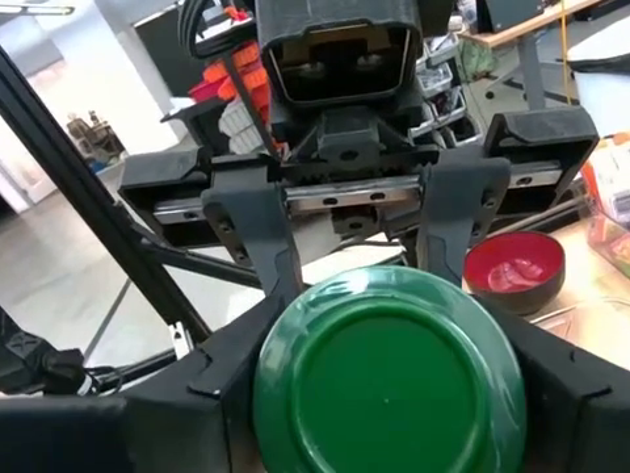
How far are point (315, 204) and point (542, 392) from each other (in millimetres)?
124

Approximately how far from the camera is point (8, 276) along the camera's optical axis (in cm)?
446.0

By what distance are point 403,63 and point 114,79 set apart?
5.54 metres

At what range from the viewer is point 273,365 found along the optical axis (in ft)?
0.24

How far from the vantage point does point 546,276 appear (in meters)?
0.49

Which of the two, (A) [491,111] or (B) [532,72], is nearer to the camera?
(B) [532,72]

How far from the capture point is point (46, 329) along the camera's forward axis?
3077mm

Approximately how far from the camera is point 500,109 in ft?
9.85

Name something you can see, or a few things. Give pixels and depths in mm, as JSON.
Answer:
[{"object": "red bowl", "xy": [515, 268], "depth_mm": 516}]

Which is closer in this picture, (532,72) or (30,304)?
(532,72)

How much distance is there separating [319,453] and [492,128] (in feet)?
0.46

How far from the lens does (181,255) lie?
1.871ft

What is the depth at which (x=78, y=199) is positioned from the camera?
1.689 ft

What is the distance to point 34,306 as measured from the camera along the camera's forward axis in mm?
3543

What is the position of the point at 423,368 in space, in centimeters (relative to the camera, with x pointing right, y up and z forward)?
(1.8, -2.2, 7.0)

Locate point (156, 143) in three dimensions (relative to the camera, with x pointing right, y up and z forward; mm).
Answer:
(-1919, 1126, 5220)

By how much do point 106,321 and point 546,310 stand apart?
2.85m

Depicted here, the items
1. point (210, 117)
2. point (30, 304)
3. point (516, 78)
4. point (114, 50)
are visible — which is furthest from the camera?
point (114, 50)
